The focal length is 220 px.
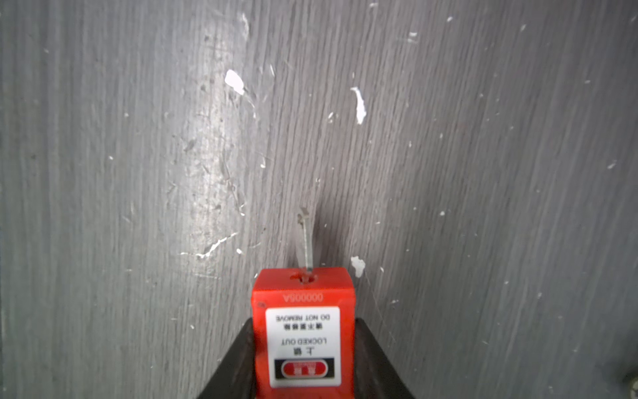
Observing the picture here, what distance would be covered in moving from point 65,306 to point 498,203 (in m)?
0.237

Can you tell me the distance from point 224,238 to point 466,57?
0.470 feet

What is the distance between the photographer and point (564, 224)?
4.47 inches

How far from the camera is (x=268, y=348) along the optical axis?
8.2cm

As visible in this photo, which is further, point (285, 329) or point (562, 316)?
point (562, 316)

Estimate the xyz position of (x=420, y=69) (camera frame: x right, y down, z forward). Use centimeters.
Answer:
(5.5, -5.8, 10.5)

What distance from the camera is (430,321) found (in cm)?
12.2

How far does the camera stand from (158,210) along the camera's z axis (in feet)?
0.380

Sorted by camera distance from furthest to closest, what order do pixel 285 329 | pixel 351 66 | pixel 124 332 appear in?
1. pixel 124 332
2. pixel 351 66
3. pixel 285 329

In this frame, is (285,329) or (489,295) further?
(489,295)

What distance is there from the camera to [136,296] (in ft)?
0.402

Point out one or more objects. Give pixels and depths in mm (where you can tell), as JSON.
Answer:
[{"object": "red padlock", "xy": [304, 345], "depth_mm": 82}, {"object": "silver key", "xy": [305, 241]}]

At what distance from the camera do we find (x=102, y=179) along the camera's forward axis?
114 mm

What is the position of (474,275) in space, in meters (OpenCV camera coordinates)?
(0.090, 0.037, 0.118)

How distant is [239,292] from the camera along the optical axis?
0.121 meters

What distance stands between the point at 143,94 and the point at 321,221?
10.5 cm

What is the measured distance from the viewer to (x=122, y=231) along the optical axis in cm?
11.8

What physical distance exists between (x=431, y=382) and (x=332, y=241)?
0.097 meters
